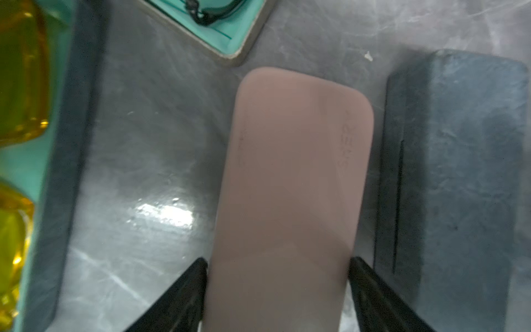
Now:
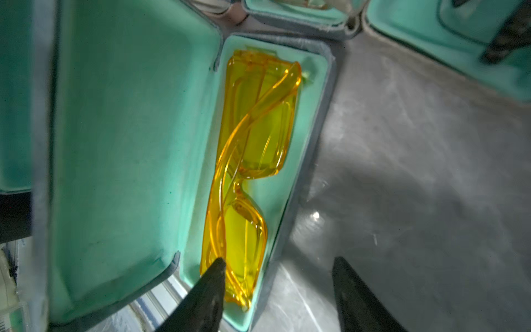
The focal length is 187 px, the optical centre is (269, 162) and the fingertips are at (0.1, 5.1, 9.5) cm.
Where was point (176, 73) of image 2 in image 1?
out of view
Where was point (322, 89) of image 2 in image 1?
[73, 29]
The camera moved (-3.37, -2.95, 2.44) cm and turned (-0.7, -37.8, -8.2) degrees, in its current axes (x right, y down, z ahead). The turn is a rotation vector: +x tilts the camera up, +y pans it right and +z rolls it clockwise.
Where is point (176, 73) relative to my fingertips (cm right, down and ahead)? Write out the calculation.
Same point in image 1: out of view, so can't triangulate
Depth ~ 10.4 cm
Right of the camera ~ -5.2 cm
Down from the camera ~ -4.7 cm
From the fingertips = (right, down, depth) - fingertips = (-5.2, -4.7, 10.4) - (0.1, 5.1, 9.5) = (-5.3, -9.8, 0.9) cm
Between the fingers? no
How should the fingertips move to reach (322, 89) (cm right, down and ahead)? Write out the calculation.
Same point in image 1: (73, 29)
Lens distortion: small
With the camera's turn undone = (73, 29) rotated by (0.7, 37.8, 8.2) degrees = (253, 53)
Disparity in x = 253 - 322 = -69 px
Pixels from centre = 253 - 269 = -16 px
Depth = (focal length * move right - pixels from centre * move ahead) / disparity = (187 * (-3.37) - (-16) * 2.44) / (-69) = (-630.19 - (-39.04)) / (-69) = -591.15 / (-69) = 8.6 cm
Right of the camera ~ 2.4 cm
Down from the camera ~ -3.1 cm
From the fingertips = (right, down, depth) - fingertips = (2.4, -3.1, 8.6) - (0.1, 5.1, 9.5) = (2.3, -8.2, -0.9) cm
Between the fingers? no
